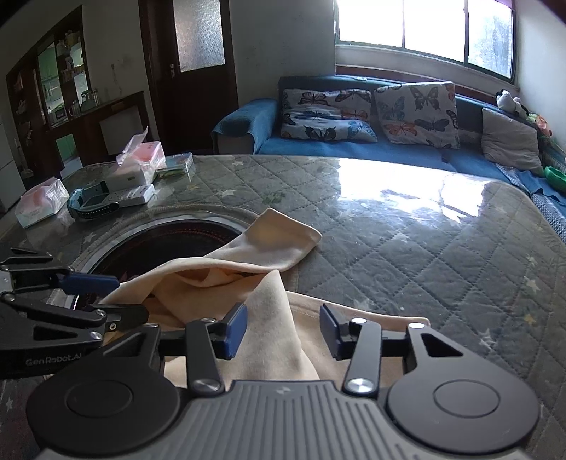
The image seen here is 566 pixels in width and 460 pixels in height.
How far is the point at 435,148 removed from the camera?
143.8cm

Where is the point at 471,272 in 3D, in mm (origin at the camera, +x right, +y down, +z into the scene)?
(213, 30, 241)

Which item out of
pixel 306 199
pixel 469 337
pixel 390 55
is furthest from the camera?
pixel 390 55

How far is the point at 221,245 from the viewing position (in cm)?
30.6

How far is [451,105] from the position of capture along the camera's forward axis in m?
1.366

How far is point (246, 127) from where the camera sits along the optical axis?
1237 millimetres

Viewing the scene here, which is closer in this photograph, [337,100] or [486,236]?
[486,236]

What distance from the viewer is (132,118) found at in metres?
2.003

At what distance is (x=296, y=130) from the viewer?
1494 millimetres

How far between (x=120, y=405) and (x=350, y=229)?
0.298m

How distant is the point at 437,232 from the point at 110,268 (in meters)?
0.422

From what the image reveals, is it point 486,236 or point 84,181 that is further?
point 84,181

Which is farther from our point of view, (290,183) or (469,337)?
(290,183)

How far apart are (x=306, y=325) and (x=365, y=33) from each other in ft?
9.196

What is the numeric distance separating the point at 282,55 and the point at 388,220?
1902 millimetres

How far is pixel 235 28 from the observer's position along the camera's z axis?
58.73 inches

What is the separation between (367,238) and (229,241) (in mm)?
163

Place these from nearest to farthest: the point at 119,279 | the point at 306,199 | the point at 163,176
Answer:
the point at 119,279 → the point at 306,199 → the point at 163,176

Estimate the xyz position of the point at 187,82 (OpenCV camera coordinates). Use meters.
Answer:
(-0.894, -1.536, 2.006)

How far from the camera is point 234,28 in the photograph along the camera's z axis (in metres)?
1.496

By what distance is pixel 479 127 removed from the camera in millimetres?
1425

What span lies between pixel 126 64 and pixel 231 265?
2.722 m

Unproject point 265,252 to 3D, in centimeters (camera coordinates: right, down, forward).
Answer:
(-1.9, 0.7, 28.2)
